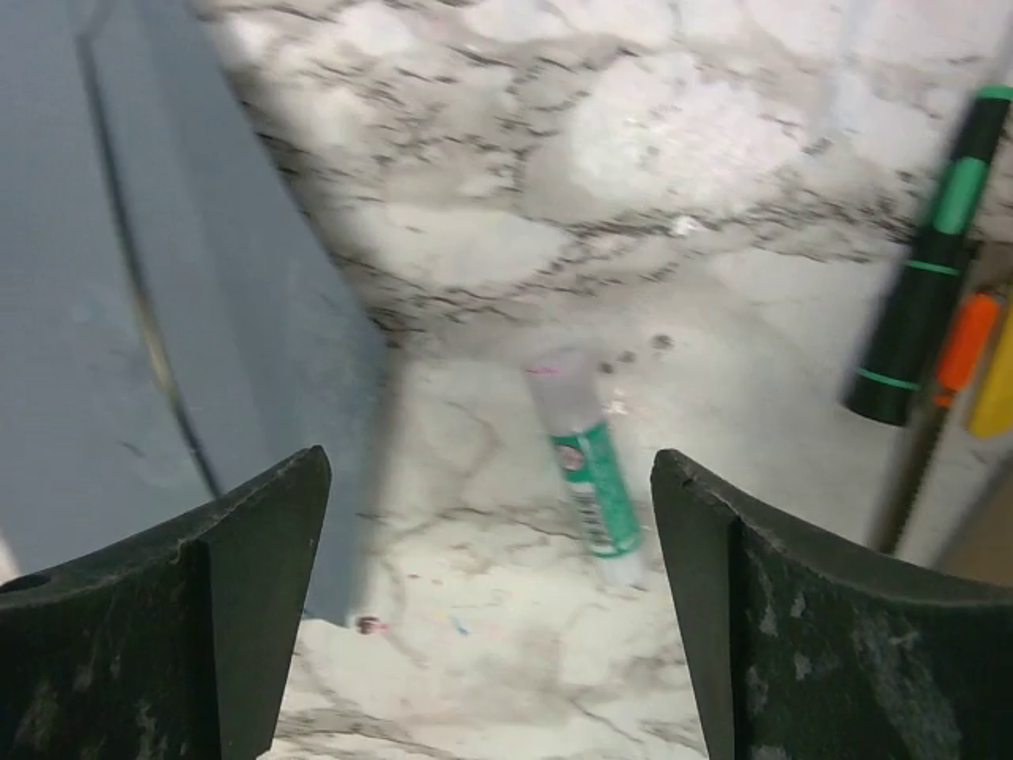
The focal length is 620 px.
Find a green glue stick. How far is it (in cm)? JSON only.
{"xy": [561, 376], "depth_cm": 20.6}
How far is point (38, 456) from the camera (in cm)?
22.2
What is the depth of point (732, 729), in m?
0.098
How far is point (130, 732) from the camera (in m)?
0.074
